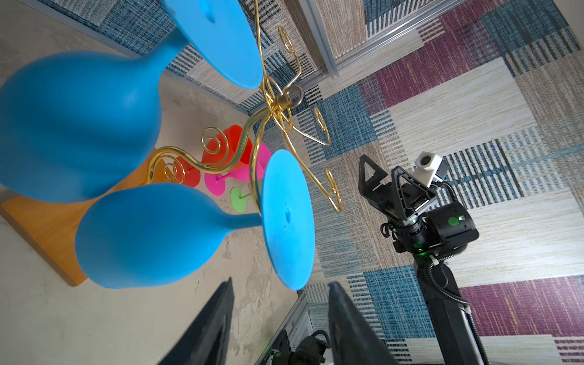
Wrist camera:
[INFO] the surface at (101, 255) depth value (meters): 0.15
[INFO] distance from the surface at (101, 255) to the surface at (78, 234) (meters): 0.03
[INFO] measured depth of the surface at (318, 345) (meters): 0.49
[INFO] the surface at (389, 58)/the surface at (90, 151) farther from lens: surface at (389, 58)
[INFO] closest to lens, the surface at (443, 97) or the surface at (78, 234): surface at (78, 234)
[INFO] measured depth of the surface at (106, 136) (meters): 0.12
